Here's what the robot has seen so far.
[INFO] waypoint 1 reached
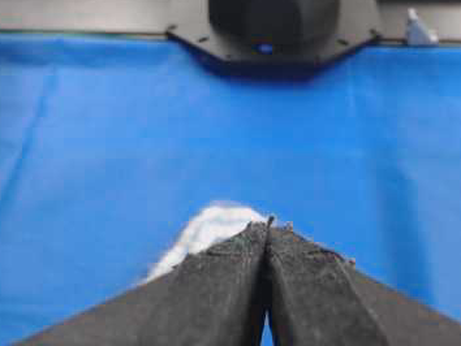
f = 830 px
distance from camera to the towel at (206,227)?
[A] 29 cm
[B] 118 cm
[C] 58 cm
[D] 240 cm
C
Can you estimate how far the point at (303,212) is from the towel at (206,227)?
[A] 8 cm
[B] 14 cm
A
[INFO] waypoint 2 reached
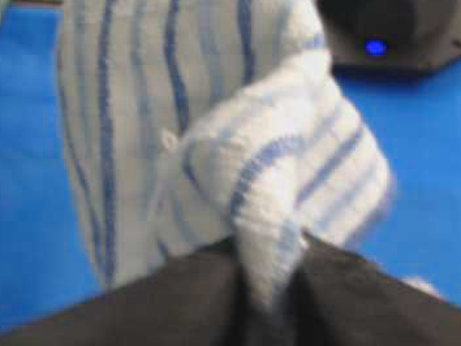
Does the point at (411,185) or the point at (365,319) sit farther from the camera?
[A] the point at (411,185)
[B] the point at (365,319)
A
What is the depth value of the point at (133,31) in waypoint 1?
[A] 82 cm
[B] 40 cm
A
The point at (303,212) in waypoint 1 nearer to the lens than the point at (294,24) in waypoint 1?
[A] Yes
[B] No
A
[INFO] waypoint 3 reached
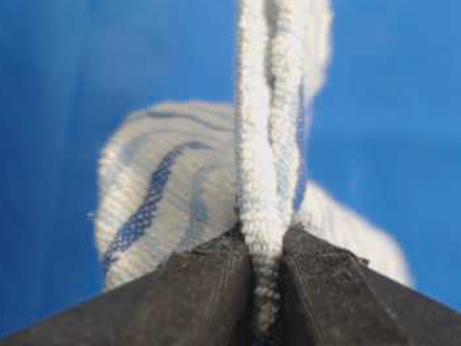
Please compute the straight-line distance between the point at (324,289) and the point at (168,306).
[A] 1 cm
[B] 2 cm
B
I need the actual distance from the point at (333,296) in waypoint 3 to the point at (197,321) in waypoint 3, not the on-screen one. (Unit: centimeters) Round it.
2 cm
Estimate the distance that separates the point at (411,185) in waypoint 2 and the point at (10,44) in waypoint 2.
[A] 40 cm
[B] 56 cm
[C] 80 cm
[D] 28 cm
A
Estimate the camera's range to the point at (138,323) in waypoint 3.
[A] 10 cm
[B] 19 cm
A
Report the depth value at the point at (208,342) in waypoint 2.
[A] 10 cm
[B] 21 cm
A
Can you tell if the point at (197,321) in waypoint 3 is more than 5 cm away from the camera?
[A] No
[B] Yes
B
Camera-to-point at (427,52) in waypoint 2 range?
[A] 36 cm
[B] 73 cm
B
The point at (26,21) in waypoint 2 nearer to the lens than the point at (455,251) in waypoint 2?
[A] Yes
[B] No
B
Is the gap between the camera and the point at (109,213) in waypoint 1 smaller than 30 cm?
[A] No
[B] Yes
A
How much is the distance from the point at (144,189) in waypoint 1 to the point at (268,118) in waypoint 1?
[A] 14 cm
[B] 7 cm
A
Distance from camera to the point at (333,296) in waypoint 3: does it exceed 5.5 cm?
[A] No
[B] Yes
B
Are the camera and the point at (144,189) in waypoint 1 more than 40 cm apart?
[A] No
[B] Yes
B
